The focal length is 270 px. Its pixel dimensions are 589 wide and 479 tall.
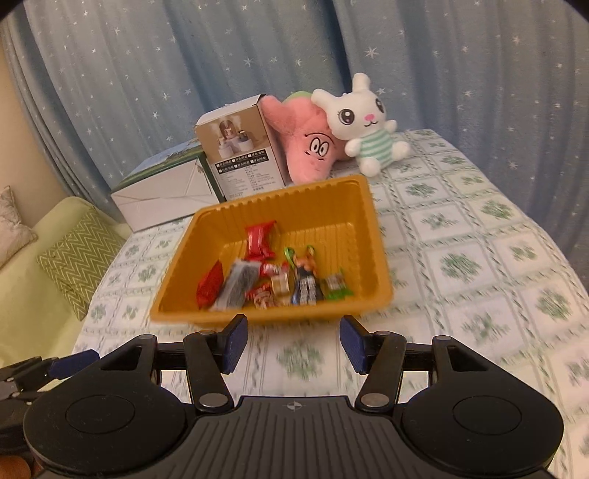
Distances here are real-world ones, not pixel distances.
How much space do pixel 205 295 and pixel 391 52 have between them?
628 millimetres

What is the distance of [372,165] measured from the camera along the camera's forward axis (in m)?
0.45

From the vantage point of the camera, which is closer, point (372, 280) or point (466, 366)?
point (466, 366)

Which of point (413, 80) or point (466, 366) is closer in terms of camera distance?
point (466, 366)

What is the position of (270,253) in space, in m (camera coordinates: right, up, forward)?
(-0.032, 0.002, 0.382)

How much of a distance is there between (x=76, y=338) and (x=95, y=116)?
3.185ft

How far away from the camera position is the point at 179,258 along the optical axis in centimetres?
35.4

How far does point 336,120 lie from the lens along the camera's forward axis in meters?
0.43

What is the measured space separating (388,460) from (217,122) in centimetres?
53.0

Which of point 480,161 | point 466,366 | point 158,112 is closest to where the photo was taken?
point 466,366

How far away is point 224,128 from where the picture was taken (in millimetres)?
464

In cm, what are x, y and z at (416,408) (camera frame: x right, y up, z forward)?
(2.8, -3.5, 5.1)

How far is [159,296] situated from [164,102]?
29.30 inches

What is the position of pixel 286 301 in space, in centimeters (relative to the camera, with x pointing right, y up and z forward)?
(-0.9, -5.5, 32.3)

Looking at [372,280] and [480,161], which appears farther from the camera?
[480,161]

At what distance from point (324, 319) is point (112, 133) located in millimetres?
1180

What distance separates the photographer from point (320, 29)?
1.537 ft

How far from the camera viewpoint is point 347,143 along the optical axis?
0.46 meters

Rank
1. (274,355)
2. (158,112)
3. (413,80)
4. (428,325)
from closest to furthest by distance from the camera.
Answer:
(428,325)
(274,355)
(413,80)
(158,112)

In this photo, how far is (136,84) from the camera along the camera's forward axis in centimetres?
69.7

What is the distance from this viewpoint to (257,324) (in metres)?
0.32

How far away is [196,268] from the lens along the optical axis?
14.88 inches

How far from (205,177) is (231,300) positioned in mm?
292
